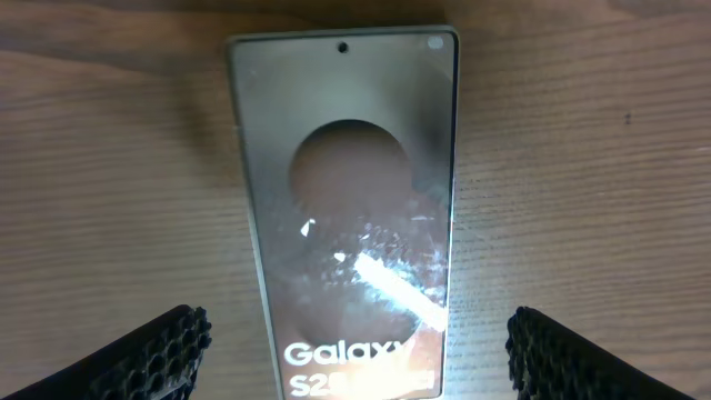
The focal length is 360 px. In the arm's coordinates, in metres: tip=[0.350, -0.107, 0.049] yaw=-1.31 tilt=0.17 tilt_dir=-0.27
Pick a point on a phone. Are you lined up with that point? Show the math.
Phone: pixel (346, 200)
Spot straight below the gripper: (345, 246)
Gap right in the image ~ 0.001 m
Gap up in the image ~ 0.019 m
Image right, in the arm's axes = (cos(yaw), sin(yaw)) = (cos(-1.31), sin(-1.31)) = (0.258, -0.966)
Image up, in the arm's axes = (-sin(yaw), cos(yaw)) = (0.966, 0.258)
Move = gap right * image right + gap up * image up = 0.001 * (0.258, -0.966) + 0.019 * (0.966, 0.258) = (0.019, 0.004) m
Target = tip + move = (0.350, -0.107) + (0.019, 0.004) = (0.369, -0.103) m
Length of the move = sqrt(0.019**2 + 0.004**2) = 0.019 m
Lined up (within 0.02 m)? 0.019 < 0.02, so yes
